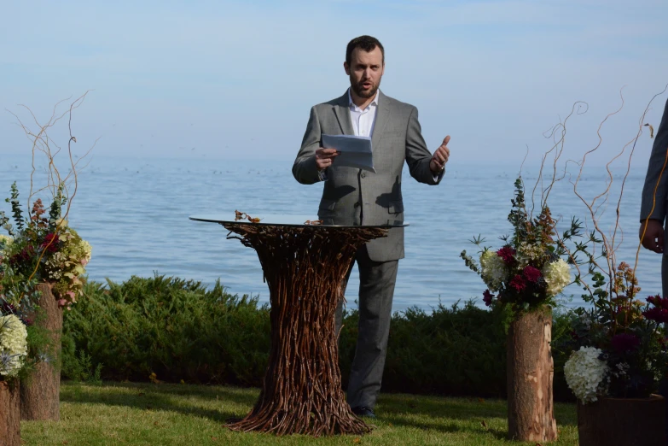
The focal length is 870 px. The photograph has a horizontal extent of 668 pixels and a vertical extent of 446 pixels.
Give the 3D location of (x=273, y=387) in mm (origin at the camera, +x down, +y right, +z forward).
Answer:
(926, -342, 4898)

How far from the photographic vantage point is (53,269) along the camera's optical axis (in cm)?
507

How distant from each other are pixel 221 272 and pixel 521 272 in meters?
10.9

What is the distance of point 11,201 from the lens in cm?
527

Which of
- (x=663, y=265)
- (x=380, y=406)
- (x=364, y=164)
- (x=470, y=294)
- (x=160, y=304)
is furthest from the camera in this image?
(x=470, y=294)

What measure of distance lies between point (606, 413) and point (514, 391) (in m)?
0.83

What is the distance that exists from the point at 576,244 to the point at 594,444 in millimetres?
1214

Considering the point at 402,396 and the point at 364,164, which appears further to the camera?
the point at 402,396

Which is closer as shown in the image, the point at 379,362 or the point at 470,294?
the point at 379,362

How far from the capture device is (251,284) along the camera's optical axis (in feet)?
45.1

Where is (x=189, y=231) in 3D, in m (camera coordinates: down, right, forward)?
(0.22, -3.50, 21.09)

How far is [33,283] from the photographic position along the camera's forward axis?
15.3 ft

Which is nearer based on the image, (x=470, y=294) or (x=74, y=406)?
(x=74, y=406)

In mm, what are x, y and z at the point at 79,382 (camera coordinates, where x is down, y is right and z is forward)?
(1199, -1916, 6543)

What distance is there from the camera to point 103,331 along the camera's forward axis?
699 centimetres

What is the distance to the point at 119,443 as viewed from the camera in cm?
469

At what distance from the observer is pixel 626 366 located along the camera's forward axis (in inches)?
160

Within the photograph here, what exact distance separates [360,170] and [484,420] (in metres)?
1.75

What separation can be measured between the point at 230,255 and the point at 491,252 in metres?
13.0

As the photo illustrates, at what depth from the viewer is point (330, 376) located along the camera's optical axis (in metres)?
4.86

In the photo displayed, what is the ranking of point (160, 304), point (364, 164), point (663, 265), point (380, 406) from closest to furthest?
point (663, 265) → point (364, 164) → point (380, 406) → point (160, 304)

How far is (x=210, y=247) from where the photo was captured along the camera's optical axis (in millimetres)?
18750

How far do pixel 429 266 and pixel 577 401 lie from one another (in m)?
12.0
